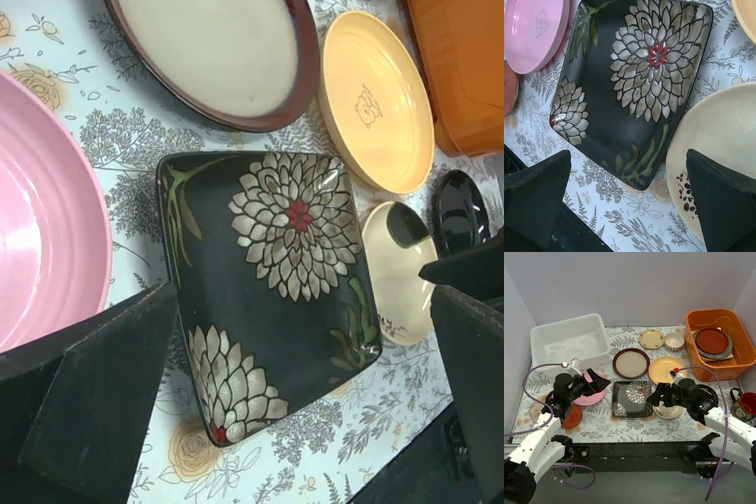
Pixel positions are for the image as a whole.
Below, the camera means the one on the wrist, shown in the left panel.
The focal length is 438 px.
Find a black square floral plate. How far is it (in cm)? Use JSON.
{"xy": [272, 293], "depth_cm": 33.9}
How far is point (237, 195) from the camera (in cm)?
32.6
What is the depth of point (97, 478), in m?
0.096
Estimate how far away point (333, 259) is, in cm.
39.1
